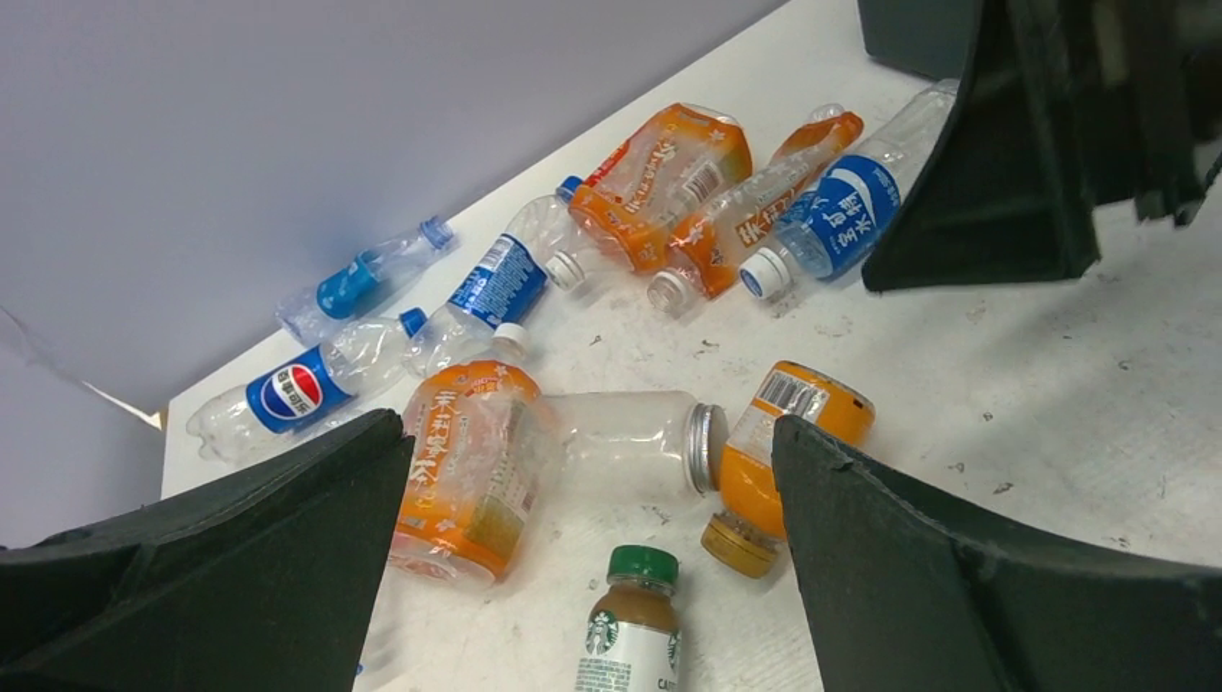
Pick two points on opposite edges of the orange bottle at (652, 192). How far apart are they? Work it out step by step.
True size ≈ 15.2 cm
Endpoints: (601, 247), (727, 115)
Apparent size = √((727 − 601)² + (247 − 115)²) = 182 px
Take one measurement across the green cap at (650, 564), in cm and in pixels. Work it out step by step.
True size ≈ 3.8 cm
Endpoints: (610, 560), (678, 568)
Apparent size = √((678 − 610)² + (568 − 560)²) = 68 px
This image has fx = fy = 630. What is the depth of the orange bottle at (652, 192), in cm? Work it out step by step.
Distance = focal length × true size / apparent size = 630 × 15.2 / 182 = 52.6 cm
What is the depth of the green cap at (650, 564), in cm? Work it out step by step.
Distance = focal length × true size / apparent size = 630 × 3.8 / 68 = 35.2 cm
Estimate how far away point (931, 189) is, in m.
0.217
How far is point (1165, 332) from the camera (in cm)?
35.1
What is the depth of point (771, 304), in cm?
46.8
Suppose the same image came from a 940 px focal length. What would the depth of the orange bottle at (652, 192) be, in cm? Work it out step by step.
Distance = focal length × true size / apparent size = 940 × 15.2 / 182 = 78.5 cm
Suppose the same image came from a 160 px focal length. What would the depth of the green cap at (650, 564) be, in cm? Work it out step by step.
Distance = focal length × true size / apparent size = 160 × 3.8 / 68 = 8.9 cm
